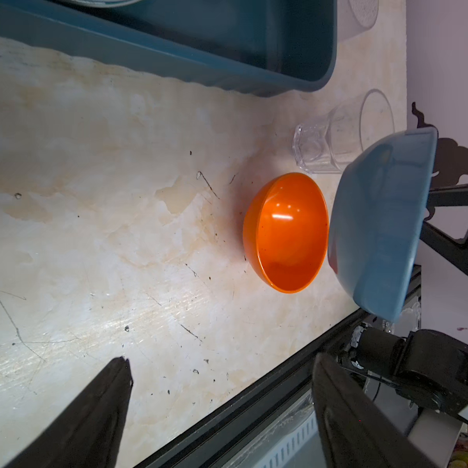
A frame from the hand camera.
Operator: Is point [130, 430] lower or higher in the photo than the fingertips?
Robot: lower
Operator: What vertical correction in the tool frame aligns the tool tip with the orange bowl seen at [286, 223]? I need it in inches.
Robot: down 1.9
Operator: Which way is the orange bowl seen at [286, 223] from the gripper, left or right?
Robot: right
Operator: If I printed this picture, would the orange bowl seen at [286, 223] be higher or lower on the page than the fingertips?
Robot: higher
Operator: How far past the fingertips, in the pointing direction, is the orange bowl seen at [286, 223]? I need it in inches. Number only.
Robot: 8.3
